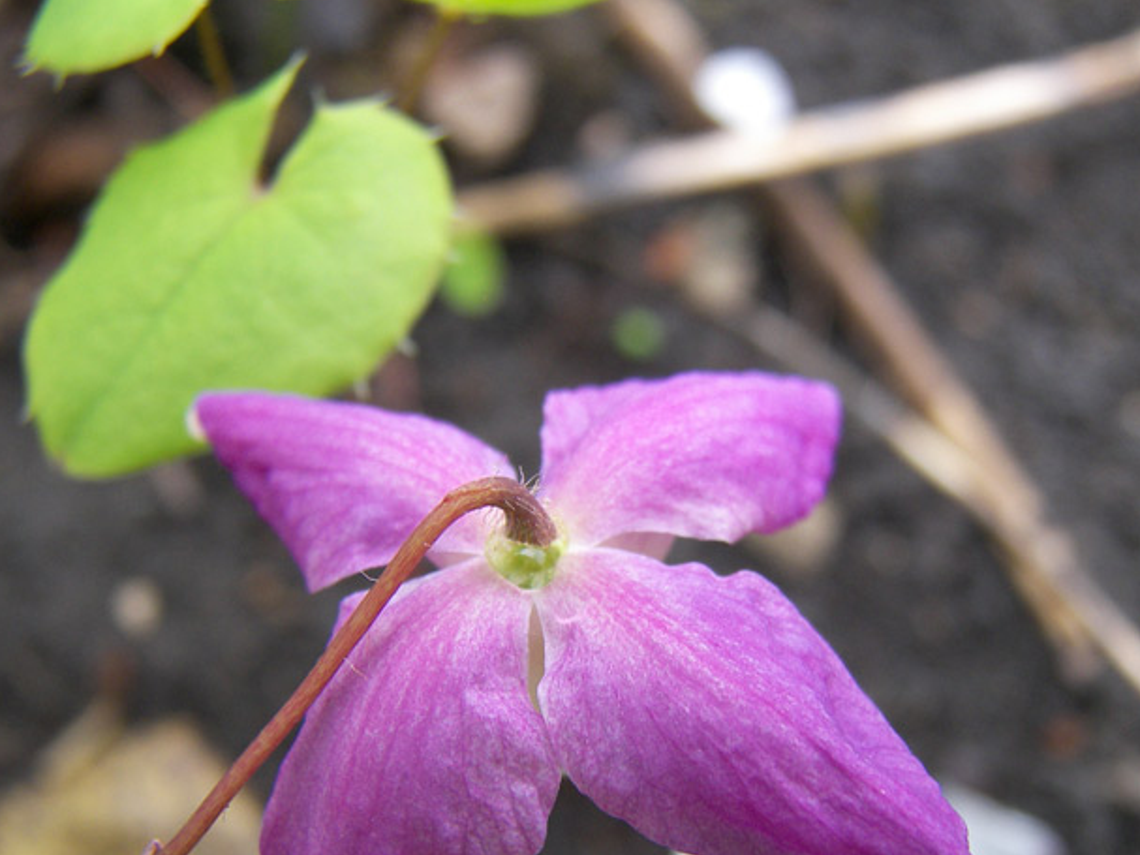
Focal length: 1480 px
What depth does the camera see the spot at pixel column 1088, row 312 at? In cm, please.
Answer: roughly 13.8 centimetres
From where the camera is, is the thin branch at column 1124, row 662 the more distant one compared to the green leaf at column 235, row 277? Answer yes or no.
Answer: yes
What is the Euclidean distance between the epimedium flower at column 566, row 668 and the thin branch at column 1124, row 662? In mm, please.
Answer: roughly 70 millimetres
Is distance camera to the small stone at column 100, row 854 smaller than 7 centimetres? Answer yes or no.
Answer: no
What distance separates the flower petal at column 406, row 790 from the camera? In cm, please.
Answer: roughly 6.7 centimetres
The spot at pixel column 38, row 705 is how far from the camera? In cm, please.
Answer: roughly 11.8 centimetres
